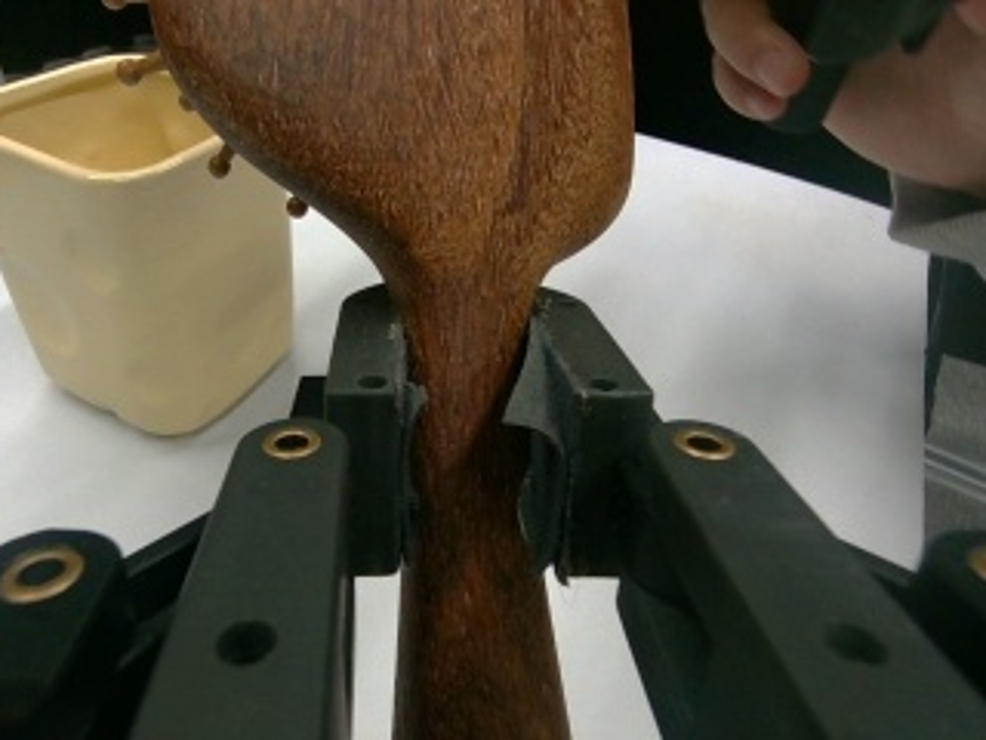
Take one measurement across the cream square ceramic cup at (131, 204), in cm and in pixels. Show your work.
Physical span ≈ 13.1 cm
Edges: (77, 67), (215, 417)
Span in the image = sqrt((215 - 77)^2 + (417 - 67)^2) = 376 px
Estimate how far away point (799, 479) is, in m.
0.257
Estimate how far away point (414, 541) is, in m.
0.093
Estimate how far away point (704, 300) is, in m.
0.348
